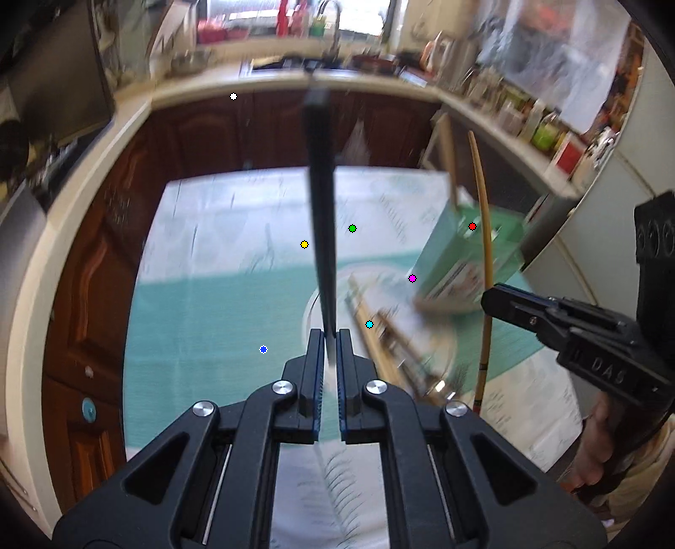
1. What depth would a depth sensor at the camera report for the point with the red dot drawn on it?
Close to 263 millimeters.
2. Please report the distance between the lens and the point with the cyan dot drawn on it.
Maybe 311 millimeters.
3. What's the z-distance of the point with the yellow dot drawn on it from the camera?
Maybe 378 millimeters.
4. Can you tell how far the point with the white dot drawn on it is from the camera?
Estimated at 638 millimeters.
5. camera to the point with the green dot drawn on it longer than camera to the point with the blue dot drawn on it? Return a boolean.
true
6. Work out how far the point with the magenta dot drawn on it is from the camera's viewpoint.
It's roughly 347 millimeters from the lens.
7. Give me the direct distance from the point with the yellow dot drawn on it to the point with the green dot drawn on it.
Straight line: 93 millimeters.
